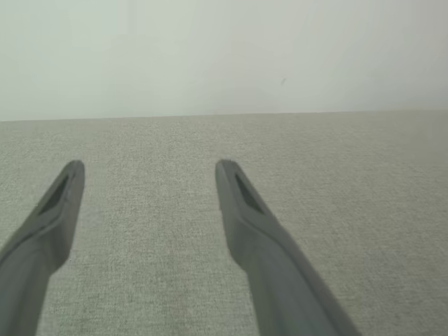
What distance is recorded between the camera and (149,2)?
0.518 meters

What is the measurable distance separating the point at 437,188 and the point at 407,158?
0.056 meters

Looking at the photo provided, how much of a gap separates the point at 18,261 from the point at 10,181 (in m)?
0.260

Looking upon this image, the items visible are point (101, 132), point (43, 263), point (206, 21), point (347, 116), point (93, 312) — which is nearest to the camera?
point (43, 263)

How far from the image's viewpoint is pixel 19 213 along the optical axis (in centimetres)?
24.1

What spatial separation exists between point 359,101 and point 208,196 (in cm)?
52.0

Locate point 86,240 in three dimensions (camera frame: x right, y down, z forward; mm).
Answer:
(-99, 54, 226)

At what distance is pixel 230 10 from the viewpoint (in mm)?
559

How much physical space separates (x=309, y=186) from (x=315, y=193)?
0.010 m

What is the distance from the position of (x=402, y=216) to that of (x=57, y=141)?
0.338m

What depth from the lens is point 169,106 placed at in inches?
24.17

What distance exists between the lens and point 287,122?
1.451ft

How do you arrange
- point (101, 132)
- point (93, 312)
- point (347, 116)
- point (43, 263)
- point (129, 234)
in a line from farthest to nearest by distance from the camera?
1. point (347, 116)
2. point (101, 132)
3. point (129, 234)
4. point (93, 312)
5. point (43, 263)

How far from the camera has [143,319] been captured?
0.188m

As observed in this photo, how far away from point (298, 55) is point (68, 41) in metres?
0.407

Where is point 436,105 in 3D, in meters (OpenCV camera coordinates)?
(0.413, -0.126, 0.745)

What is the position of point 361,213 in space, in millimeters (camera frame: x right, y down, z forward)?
(106, 36, 289)

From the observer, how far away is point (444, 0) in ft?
2.093

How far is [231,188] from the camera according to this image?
9.9cm

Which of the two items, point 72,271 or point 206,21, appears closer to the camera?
point 72,271

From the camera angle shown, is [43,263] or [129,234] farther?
[129,234]

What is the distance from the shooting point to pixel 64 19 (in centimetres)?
49.3

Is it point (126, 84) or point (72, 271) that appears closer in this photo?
point (72, 271)
